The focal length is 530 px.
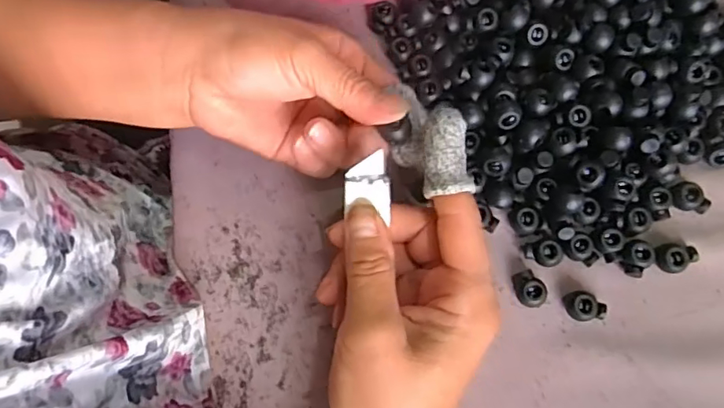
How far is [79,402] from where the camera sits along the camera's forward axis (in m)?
0.203

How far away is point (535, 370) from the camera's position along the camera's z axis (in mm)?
280

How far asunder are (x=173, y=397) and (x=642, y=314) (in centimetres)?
24.3

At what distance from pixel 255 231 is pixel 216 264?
29mm

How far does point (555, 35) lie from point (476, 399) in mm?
204

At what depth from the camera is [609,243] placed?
0.280 metres

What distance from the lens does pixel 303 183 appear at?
0.312 metres

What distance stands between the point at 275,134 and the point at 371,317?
121 mm

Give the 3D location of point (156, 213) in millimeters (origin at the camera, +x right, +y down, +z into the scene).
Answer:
(-132, 6, 342)

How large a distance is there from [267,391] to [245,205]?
104mm

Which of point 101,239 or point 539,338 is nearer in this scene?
point 101,239

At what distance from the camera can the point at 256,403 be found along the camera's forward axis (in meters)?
0.285

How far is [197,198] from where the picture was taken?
1.028 ft

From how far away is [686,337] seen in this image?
277mm

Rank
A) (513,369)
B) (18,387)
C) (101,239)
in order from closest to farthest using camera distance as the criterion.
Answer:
(18,387), (101,239), (513,369)

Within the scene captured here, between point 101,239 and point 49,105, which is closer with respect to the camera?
point 101,239

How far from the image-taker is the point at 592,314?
272 millimetres

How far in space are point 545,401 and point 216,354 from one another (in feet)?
0.577

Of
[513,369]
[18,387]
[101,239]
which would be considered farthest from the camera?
[513,369]

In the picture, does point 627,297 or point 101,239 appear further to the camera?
point 627,297

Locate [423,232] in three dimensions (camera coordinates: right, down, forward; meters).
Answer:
(0.029, 0.014, 0.251)

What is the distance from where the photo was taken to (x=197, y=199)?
1.027 ft

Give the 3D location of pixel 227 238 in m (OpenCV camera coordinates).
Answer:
(-0.077, 0.020, 0.306)
